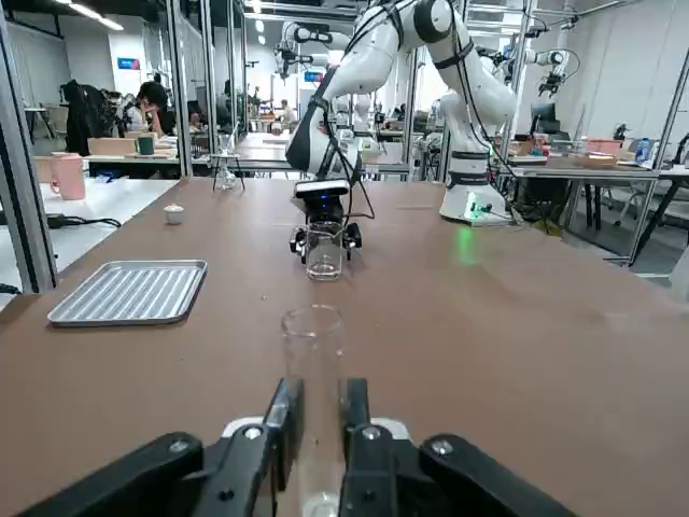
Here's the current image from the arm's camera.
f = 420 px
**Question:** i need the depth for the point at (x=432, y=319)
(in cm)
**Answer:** about 68 centimeters

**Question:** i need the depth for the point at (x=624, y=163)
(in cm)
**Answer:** about 322 centimeters

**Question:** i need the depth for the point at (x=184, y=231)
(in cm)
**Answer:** about 108 centimeters

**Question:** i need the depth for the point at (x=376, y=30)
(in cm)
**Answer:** about 89 centimeters

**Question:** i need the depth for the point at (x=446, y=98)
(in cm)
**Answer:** about 124 centimeters

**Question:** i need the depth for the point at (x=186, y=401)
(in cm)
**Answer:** about 47 centimeters

